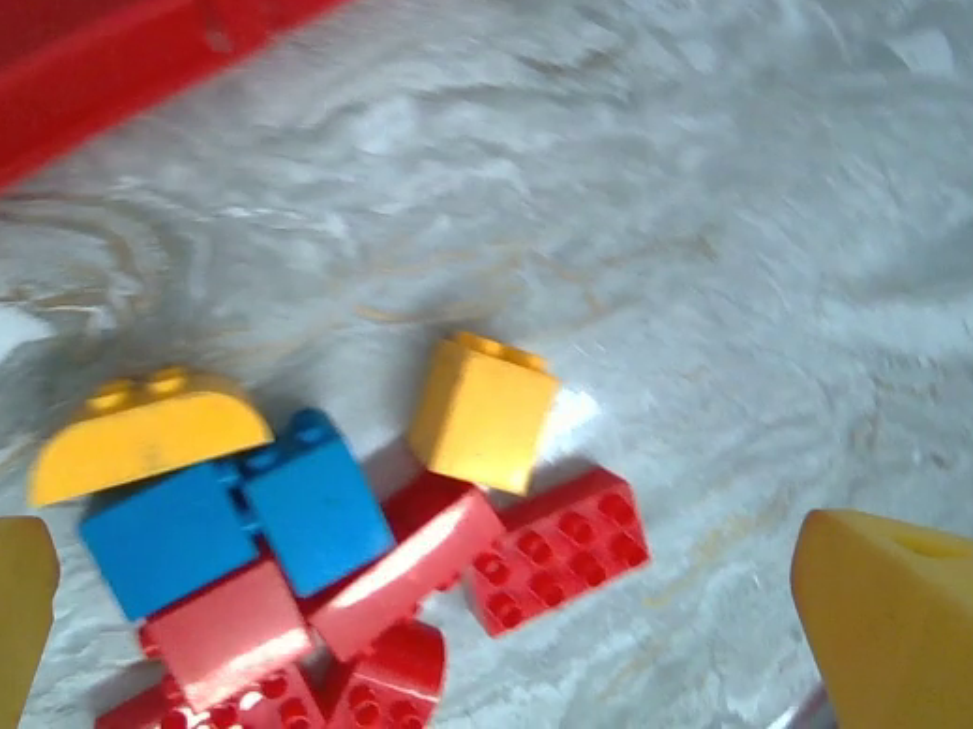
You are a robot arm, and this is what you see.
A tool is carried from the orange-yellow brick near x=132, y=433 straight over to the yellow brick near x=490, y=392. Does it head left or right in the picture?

right

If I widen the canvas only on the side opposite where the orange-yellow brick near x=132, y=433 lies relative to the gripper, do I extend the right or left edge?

right

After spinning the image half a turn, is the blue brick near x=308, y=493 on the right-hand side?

yes

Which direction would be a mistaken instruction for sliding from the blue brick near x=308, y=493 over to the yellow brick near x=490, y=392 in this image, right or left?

left

